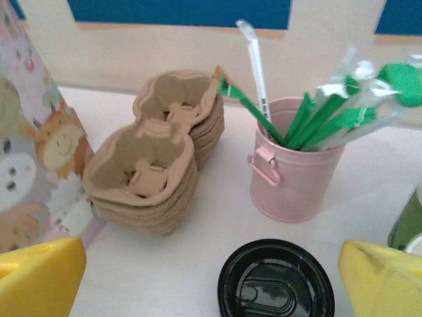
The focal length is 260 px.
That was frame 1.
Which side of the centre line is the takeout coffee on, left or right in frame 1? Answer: right
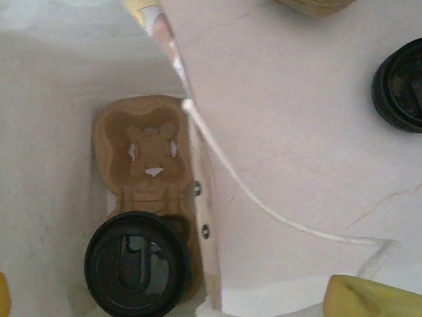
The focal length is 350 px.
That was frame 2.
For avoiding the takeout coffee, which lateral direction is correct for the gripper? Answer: right
